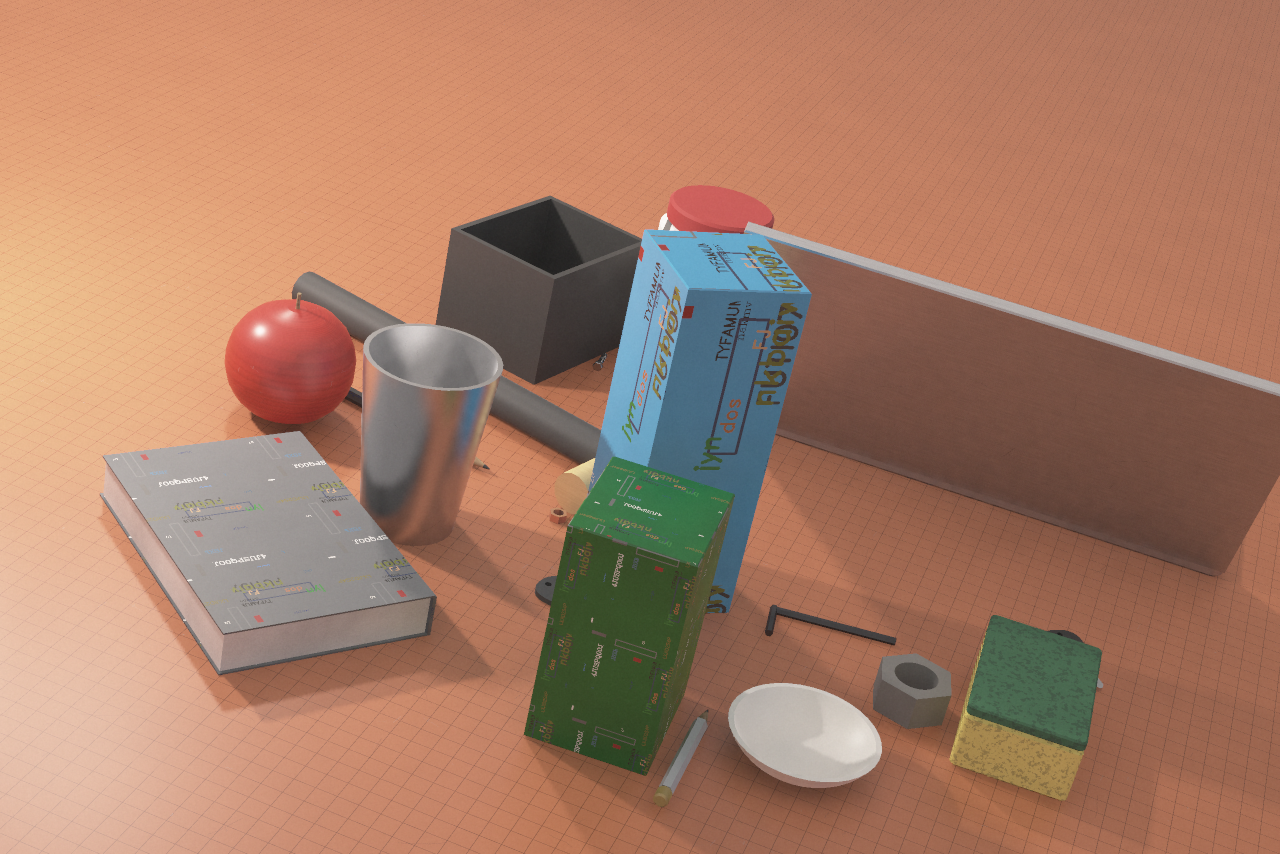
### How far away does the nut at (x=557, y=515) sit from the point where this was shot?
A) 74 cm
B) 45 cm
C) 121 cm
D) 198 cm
C

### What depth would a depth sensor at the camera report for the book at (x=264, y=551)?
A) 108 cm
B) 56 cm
A

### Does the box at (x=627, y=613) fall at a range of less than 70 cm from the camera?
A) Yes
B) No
B

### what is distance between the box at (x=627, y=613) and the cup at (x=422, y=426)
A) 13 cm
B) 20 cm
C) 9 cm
B

